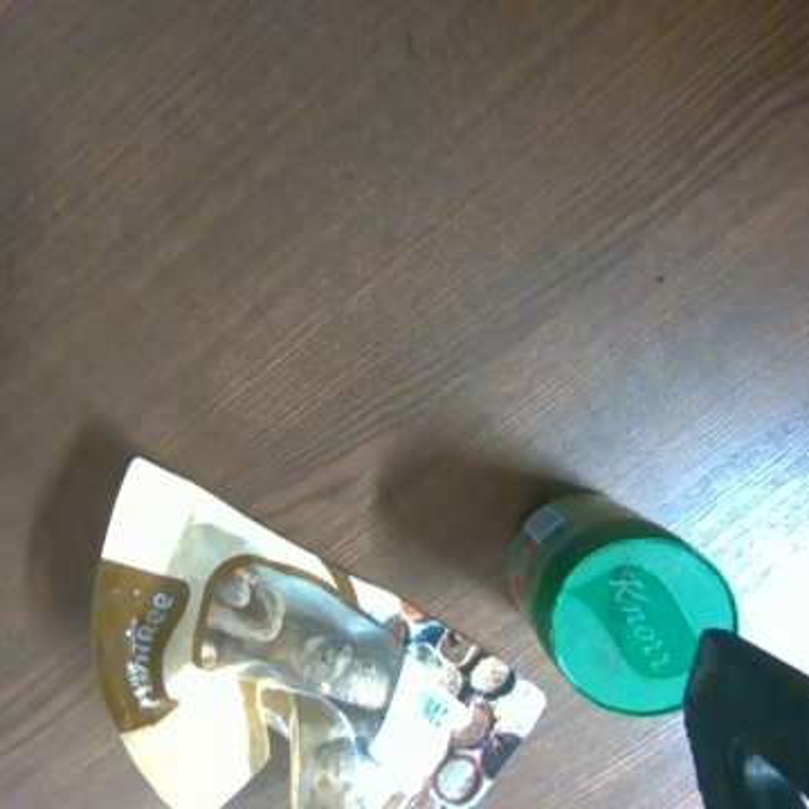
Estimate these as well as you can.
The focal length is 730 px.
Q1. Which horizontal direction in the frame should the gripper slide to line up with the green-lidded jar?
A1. right

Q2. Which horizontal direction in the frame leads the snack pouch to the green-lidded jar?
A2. right

